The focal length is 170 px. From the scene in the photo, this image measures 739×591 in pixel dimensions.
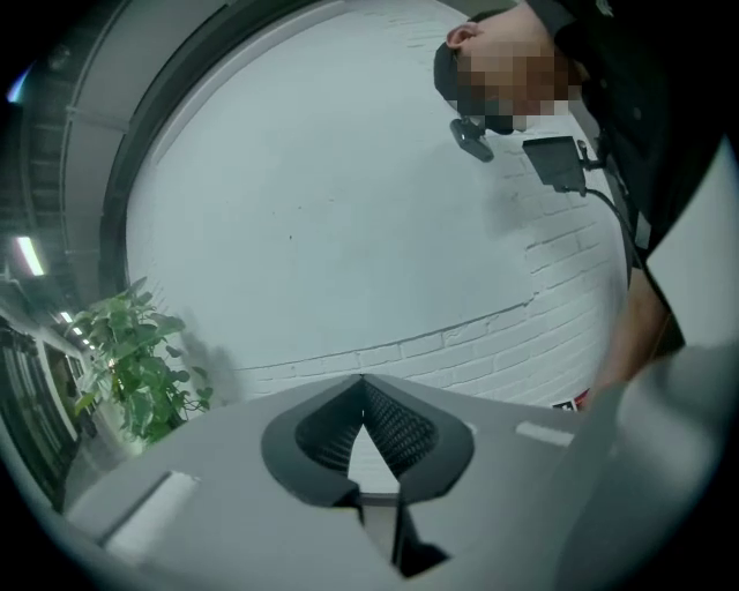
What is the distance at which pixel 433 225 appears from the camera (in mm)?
388

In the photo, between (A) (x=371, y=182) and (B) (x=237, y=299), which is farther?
(B) (x=237, y=299)

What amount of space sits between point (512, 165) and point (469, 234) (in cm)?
24.3

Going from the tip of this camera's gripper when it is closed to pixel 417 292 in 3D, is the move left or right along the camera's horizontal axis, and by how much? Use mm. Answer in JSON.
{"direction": "right", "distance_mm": 112}

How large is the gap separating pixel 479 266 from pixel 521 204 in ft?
0.676

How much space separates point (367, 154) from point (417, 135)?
140 mm

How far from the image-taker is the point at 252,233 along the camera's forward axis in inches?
19.21

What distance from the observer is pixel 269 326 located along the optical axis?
1.765ft

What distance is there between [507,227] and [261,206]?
700mm

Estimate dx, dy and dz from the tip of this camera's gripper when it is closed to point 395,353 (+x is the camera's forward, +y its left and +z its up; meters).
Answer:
(0.358, -0.066, -0.114)

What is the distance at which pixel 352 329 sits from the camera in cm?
47.8

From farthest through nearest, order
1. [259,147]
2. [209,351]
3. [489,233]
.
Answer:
1. [209,351]
2. [259,147]
3. [489,233]

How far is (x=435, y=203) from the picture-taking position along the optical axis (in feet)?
1.236

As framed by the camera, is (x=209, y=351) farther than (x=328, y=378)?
Yes

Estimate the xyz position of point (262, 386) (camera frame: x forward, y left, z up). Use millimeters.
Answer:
(613, 443, -385)

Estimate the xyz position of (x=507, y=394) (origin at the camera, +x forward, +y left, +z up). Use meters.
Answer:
(0.419, -0.436, -0.316)

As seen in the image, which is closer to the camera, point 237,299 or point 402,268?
point 402,268

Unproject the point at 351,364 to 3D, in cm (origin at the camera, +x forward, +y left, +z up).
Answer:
(50.2, 5.2, -21.2)

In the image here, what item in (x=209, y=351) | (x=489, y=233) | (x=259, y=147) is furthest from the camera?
(x=209, y=351)

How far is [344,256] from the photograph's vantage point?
444mm

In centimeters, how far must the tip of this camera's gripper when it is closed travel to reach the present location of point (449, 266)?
36.4

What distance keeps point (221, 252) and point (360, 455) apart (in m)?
0.975

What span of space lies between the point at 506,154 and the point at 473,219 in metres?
0.227

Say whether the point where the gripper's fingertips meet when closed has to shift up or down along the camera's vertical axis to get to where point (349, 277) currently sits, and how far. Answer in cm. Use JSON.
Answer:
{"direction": "up", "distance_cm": 9.6}

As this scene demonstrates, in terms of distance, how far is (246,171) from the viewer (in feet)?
1.486

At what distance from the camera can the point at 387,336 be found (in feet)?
1.514

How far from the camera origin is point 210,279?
0.570 m
